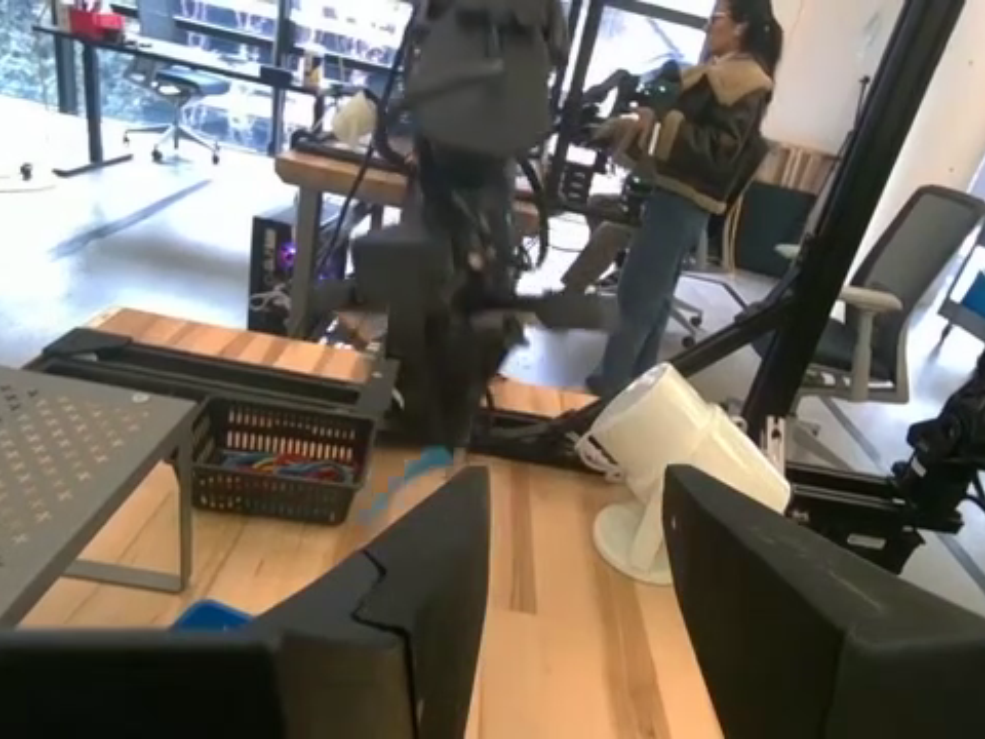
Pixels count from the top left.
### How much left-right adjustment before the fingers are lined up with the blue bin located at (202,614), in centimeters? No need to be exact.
20 cm left.

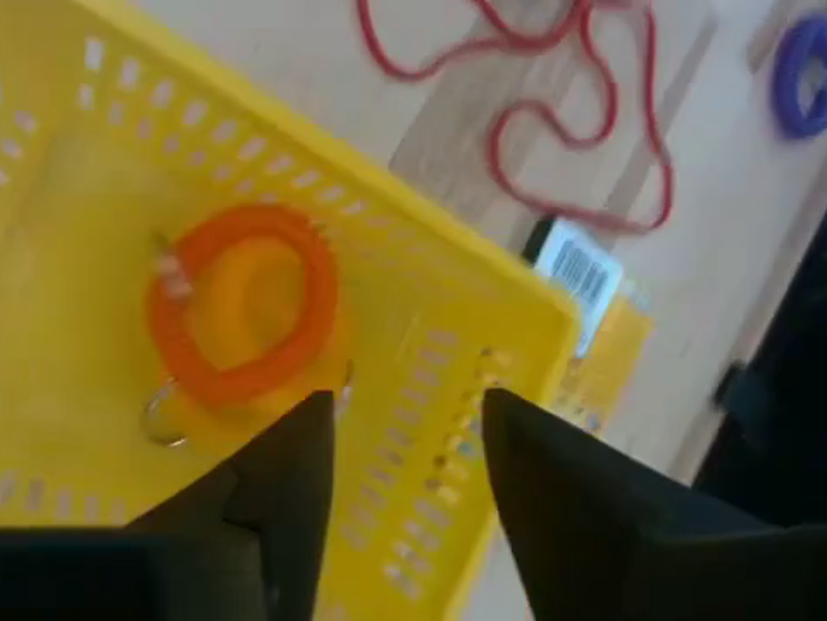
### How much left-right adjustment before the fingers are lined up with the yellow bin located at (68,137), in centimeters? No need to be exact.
9 cm left.

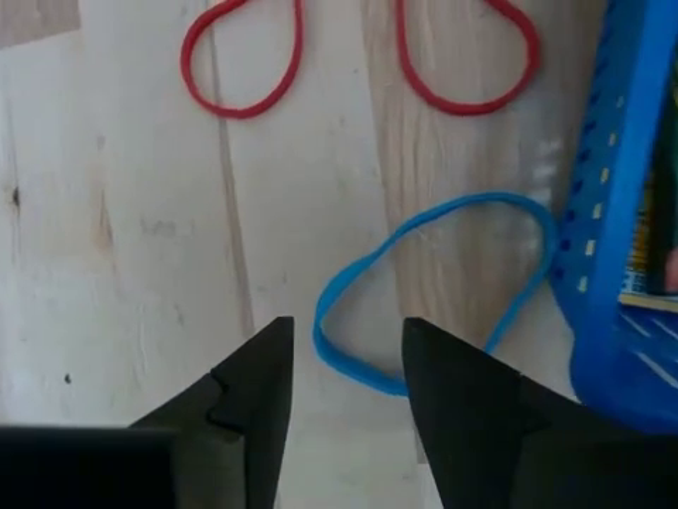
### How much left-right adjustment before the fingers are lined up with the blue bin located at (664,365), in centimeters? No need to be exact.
5 cm right.

